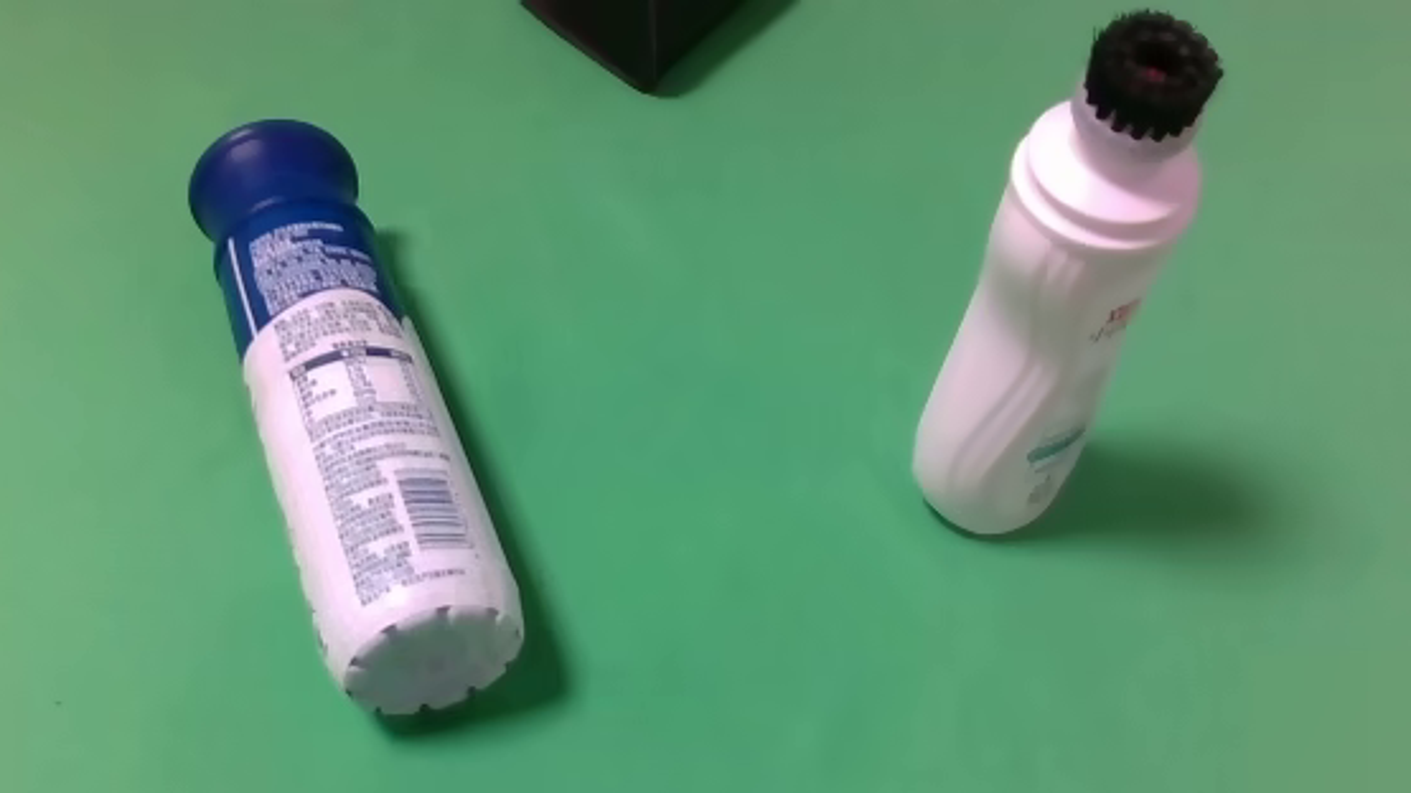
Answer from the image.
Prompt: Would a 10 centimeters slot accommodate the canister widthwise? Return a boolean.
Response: true

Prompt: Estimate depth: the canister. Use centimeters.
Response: 37.6 centimeters

